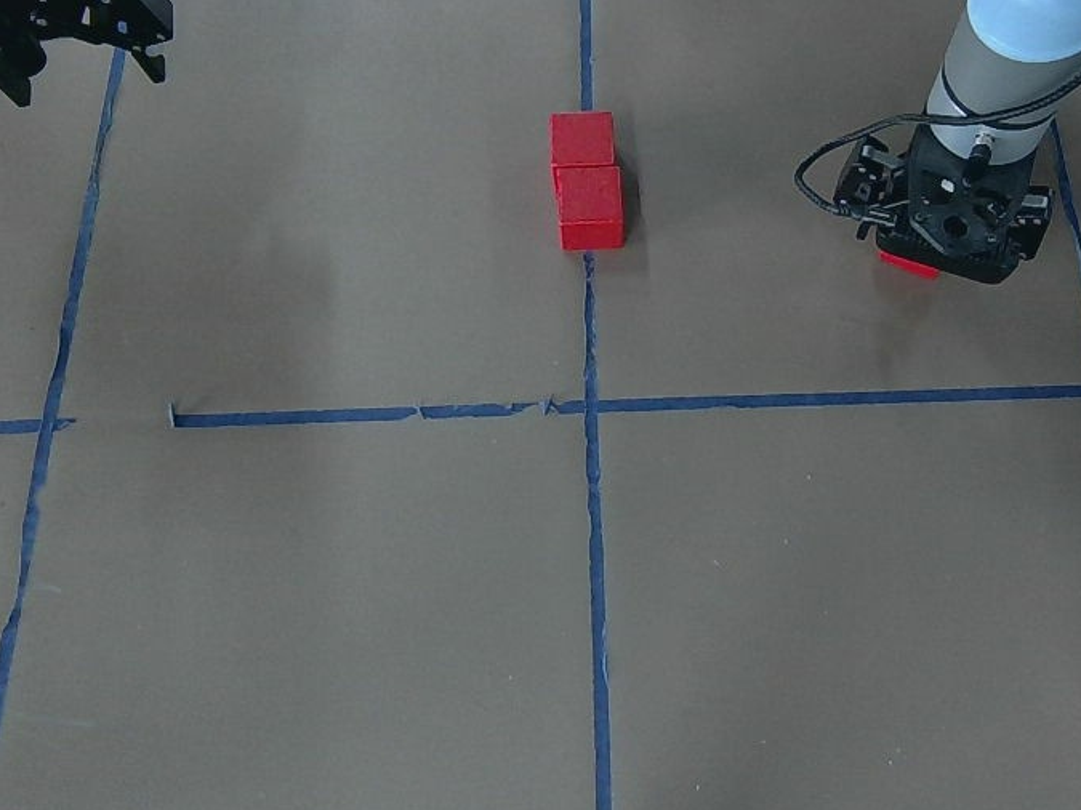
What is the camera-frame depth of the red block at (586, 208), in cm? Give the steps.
Real size: about 6.5 cm
Opposite edges: (586, 167), (586, 250)
Apparent size = 250 - 167 = 83 px
Focal length: about 1110 px
Depth = focal length * real size / apparent size = 1110 * 6.5 / 83 = 86.9 cm
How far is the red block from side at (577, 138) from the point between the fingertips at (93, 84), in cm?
34.2
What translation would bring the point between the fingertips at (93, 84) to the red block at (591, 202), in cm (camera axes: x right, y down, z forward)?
33.4, 7.5, 9.3
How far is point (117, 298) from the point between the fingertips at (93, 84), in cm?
18.1
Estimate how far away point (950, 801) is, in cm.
73.4
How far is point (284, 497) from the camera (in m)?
0.800
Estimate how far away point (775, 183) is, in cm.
91.9
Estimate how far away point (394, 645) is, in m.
0.760
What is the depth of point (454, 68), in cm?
95.6
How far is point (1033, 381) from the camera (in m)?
0.858
